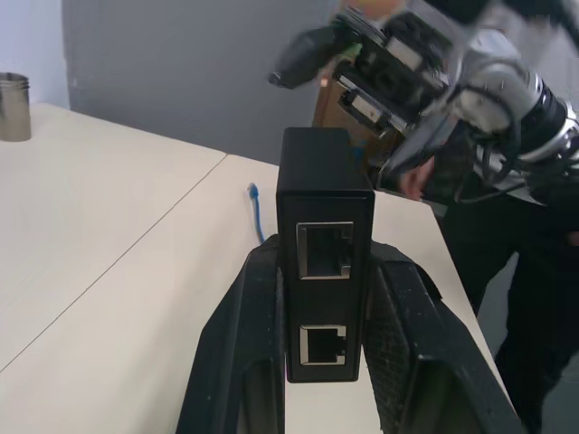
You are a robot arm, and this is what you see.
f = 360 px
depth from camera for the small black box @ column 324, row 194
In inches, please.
2.9 in
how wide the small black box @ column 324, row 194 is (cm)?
2.0 cm
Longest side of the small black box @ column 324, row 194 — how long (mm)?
73 mm
